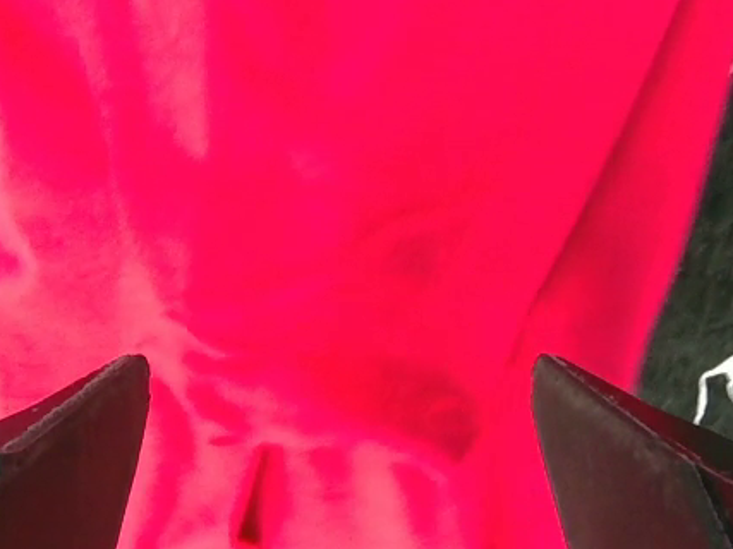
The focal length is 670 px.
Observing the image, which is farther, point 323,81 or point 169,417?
point 169,417

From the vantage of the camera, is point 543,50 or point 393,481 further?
point 393,481

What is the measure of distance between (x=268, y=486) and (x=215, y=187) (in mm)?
90

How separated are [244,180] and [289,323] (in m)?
0.04

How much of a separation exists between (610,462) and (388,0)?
10.7cm

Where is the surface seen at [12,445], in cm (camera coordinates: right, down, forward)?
(-5.0, 2.4, 9.2)

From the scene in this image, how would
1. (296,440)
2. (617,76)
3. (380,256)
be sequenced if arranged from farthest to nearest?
(296,440) > (380,256) > (617,76)

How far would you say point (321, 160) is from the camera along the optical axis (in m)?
0.16

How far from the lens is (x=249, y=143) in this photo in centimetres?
16.6

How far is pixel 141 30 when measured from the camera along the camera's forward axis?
167 mm

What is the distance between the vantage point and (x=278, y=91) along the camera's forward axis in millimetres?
162

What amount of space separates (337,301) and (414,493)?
58 millimetres

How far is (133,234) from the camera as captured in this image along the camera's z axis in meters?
0.18

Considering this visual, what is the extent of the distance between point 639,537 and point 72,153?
16.6cm

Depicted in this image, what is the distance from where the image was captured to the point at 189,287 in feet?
0.58

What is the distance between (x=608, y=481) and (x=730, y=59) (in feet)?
0.31

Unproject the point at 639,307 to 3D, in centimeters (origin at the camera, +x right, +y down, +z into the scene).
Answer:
(6.4, 0.8, 15.9)

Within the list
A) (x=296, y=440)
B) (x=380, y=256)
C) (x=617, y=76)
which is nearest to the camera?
(x=617, y=76)

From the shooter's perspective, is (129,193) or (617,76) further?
(129,193)

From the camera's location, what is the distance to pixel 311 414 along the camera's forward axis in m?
0.18

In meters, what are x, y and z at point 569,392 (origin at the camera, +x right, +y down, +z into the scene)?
(0.038, 0.022, 0.126)

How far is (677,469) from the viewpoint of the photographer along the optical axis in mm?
86

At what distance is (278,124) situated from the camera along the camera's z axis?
164mm
